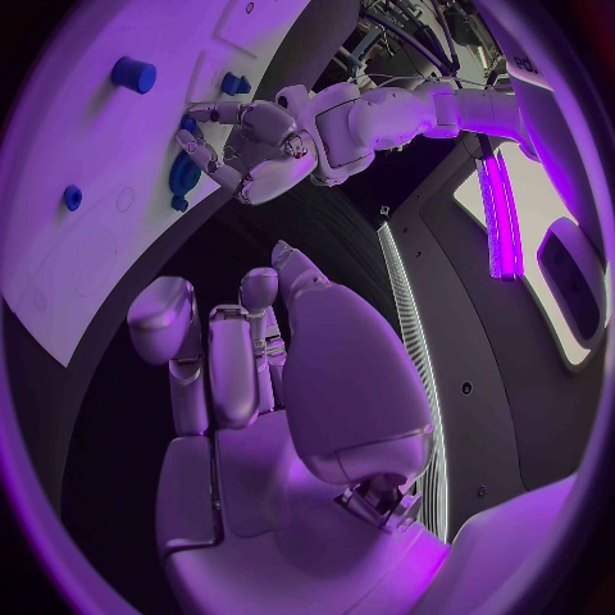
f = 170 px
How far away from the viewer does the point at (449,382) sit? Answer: 103.6 centimetres
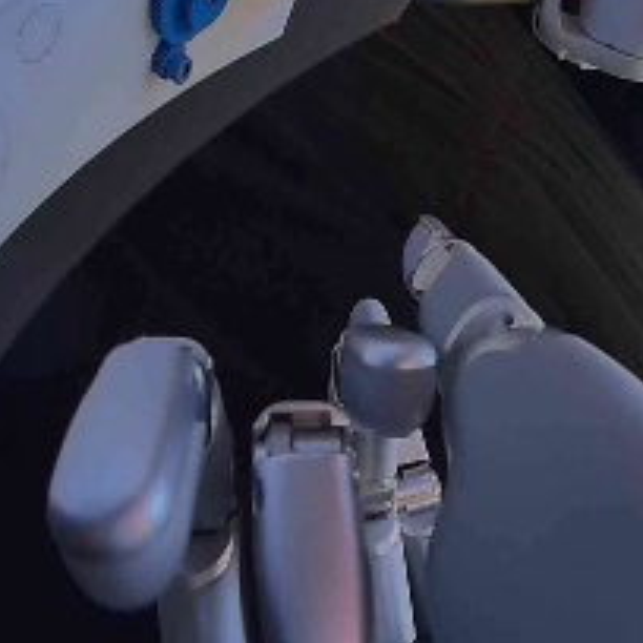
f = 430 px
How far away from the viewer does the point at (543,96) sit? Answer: 192.1 centimetres
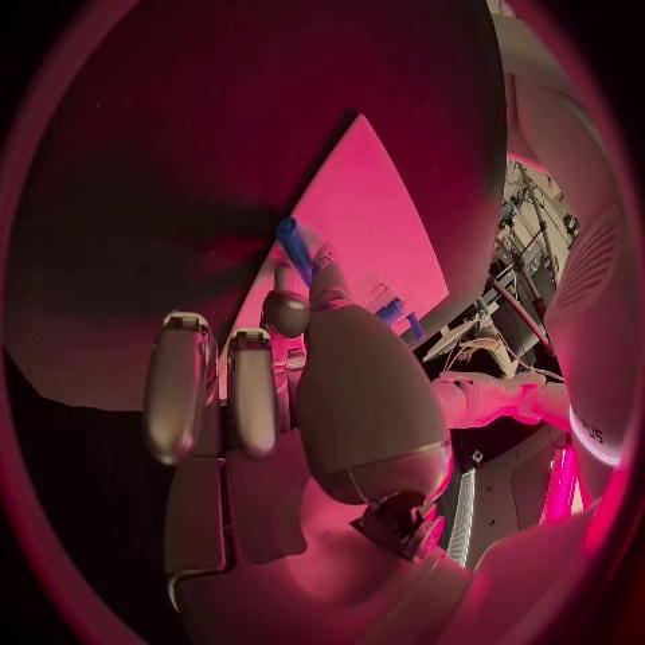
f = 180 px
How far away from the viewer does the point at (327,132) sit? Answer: 8.1 centimetres
